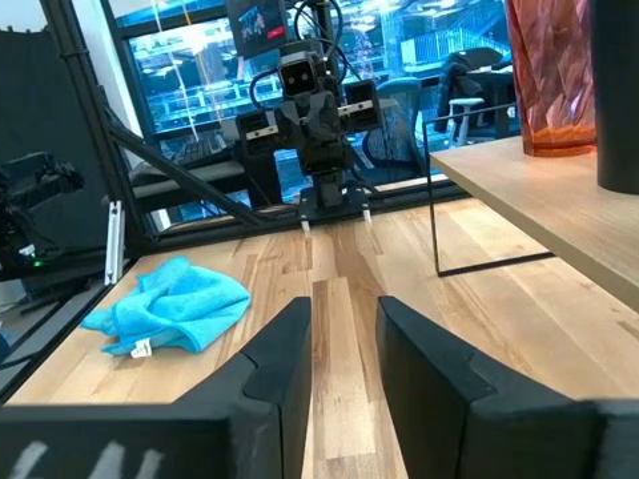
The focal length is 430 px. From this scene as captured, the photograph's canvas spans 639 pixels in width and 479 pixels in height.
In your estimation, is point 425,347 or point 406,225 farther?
point 406,225

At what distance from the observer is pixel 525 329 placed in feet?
1.294

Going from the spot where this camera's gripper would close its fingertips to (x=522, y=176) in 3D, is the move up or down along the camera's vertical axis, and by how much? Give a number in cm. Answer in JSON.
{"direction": "up", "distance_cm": 6.6}

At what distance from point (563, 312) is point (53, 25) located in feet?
2.606

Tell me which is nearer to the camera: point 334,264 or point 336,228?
point 334,264

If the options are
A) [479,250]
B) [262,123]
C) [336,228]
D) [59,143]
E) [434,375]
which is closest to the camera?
[434,375]

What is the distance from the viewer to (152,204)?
1011 mm

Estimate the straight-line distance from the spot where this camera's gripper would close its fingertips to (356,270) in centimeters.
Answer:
46.5

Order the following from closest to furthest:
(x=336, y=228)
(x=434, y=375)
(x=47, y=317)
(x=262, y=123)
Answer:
(x=434, y=375)
(x=262, y=123)
(x=336, y=228)
(x=47, y=317)

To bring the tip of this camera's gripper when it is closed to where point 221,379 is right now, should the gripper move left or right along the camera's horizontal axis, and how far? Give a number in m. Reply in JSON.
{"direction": "left", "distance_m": 0.022}

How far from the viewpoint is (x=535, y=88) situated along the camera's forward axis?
0.355m

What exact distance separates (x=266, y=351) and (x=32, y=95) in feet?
12.166

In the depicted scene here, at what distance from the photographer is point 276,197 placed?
115.9cm

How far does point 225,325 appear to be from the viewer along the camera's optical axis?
0.482 m

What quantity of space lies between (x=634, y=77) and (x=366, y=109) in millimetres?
427

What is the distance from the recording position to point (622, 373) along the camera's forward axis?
0.324m

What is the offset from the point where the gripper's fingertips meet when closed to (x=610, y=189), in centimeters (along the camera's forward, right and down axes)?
(15.8, 17.0, -5.0)

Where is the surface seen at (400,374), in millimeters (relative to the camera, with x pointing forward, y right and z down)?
(86, 16, 27)

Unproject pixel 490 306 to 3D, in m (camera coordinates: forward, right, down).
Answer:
(0.438, 0.171, 0.068)

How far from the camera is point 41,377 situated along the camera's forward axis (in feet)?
1.514

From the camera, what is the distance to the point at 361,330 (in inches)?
17.33

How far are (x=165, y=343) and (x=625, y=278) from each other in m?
0.424

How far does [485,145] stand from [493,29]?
346.4 cm

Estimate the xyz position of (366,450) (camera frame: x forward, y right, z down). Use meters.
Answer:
(0.301, 0.033, 0.147)

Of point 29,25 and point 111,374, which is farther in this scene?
point 29,25

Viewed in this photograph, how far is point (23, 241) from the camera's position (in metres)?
0.806

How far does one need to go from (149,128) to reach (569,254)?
13.096ft
